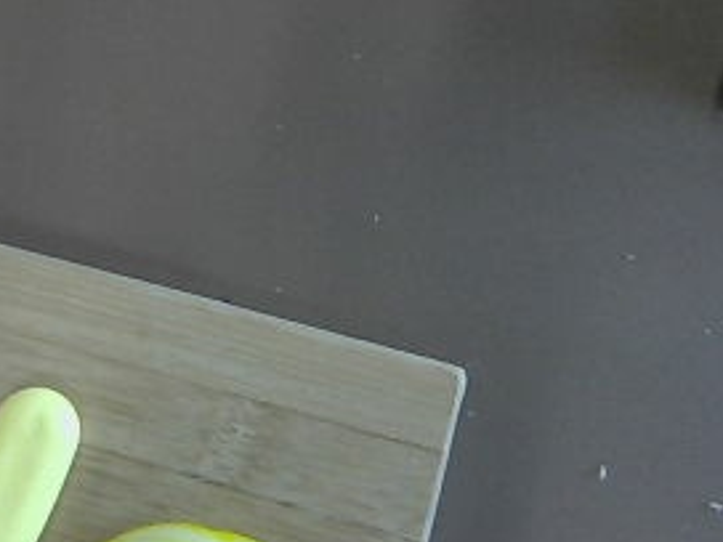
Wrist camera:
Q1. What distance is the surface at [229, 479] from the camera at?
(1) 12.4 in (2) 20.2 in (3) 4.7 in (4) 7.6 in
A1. 1

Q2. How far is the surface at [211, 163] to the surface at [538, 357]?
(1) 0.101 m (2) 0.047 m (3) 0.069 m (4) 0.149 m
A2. 1

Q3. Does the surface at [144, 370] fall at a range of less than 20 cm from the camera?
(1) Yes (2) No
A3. 2

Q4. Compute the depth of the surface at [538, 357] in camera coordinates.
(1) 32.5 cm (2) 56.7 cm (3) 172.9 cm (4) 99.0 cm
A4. 1

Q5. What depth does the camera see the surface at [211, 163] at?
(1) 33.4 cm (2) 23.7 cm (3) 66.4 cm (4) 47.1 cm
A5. 1

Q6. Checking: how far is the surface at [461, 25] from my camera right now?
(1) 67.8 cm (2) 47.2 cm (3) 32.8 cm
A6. 3

